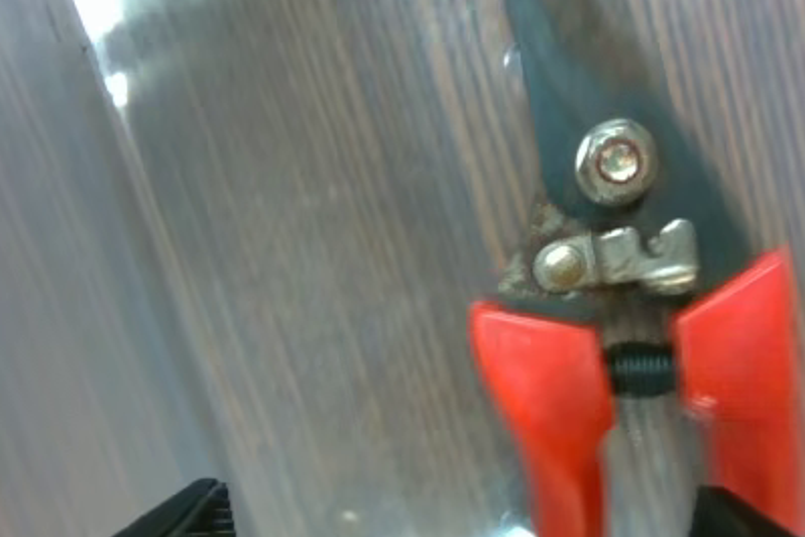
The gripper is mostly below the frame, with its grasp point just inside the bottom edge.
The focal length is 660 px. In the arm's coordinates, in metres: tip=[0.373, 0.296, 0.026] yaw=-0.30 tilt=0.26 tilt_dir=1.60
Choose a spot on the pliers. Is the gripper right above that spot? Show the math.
Pliers: at (638, 239)
Going straight down, the gripper lands at: (474, 422)
Offset right in the picture ≈ 0.027 m
Offset up in the picture ≈ 0.038 m
Picture right, in the arm's axes = (cos(yaw), sin(yaw)) = (cos(-0.30), sin(-0.30)) = (0.955, -0.296)
Picture up, in the arm's axes = (-sin(yaw), cos(yaw)) = (0.296, 0.955)
Move = offset right · picture right + offset up · picture up = 0.027 · (0.955, -0.296) + 0.038 · (0.296, 0.955) = (0.037, 0.028) m
Target = tip + move = (0.373, 0.296) + (0.037, 0.028) = (0.410, 0.324) m
Length of the move = √(0.037² + 0.028²) = 0.046 m
Lined up (within 0.02 m)? 0.046 ≥ 0.02, so no
